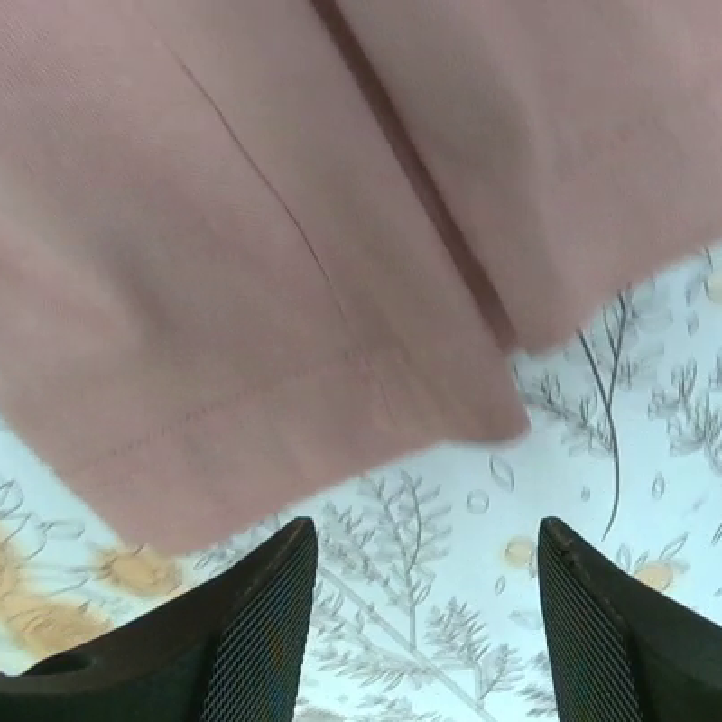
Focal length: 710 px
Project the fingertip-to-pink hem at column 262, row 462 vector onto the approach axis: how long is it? 2.9 cm
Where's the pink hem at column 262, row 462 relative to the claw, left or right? left
